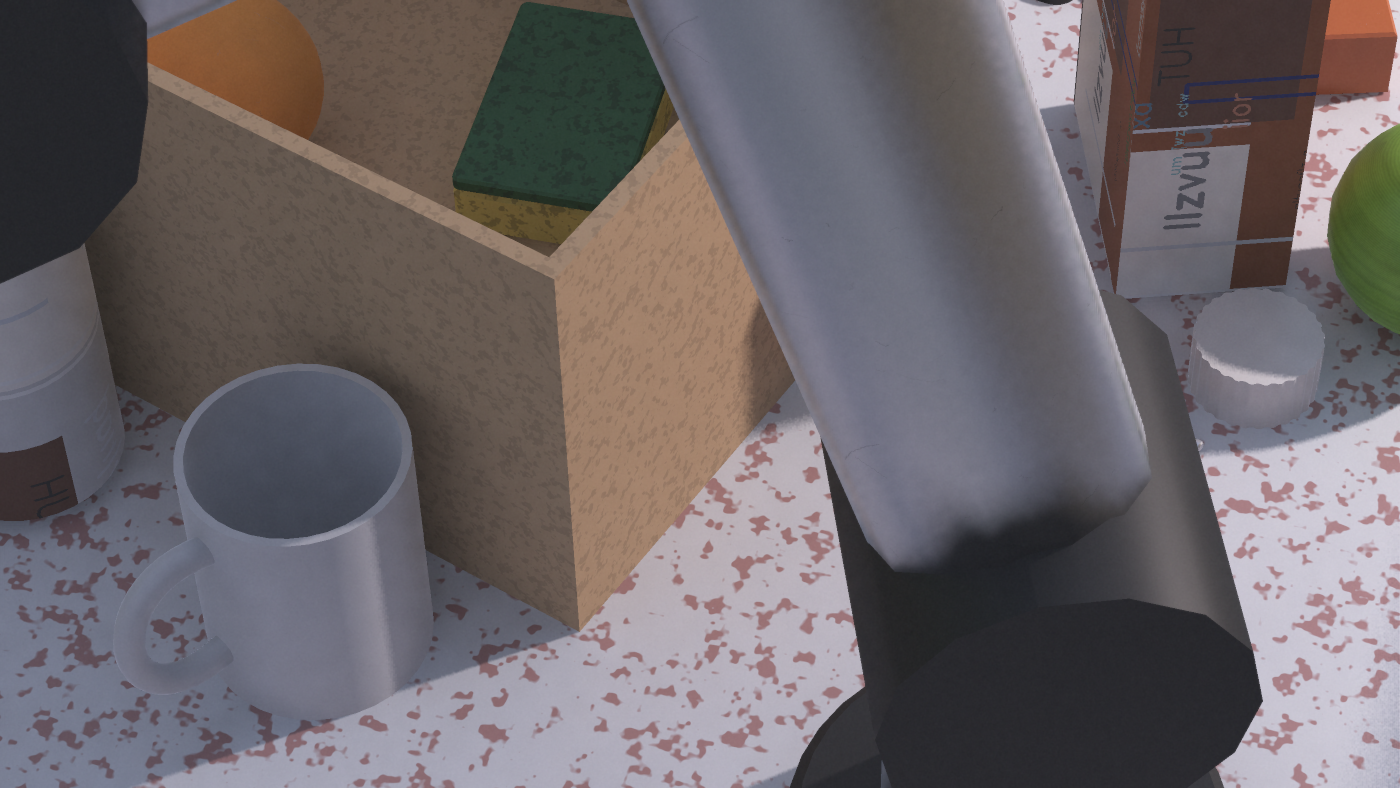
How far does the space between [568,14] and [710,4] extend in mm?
562

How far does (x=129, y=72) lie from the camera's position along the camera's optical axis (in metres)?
0.708

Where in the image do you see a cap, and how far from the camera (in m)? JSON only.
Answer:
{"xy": [1256, 358], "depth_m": 1.202}

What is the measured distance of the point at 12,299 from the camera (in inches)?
43.68

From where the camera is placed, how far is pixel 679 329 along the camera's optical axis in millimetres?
1124

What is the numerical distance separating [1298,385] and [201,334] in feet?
1.214

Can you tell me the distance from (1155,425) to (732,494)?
27.5cm

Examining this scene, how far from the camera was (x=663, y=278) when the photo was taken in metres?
1.097

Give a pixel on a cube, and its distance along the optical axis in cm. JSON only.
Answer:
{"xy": [1357, 48], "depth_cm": 129.8}

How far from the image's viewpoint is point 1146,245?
1230mm

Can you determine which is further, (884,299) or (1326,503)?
(1326,503)

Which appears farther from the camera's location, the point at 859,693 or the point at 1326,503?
the point at 1326,503

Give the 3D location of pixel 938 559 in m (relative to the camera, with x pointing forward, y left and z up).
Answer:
(0.908, -0.061, -0.043)

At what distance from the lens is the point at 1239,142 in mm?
1195

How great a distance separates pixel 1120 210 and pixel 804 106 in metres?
0.467

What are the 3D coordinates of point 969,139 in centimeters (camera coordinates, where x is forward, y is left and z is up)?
(80.0, -6.1, 5.8)

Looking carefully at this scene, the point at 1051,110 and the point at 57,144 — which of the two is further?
the point at 1051,110

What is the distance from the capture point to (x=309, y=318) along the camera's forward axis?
44.35 inches

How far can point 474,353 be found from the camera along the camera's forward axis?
1.083 m
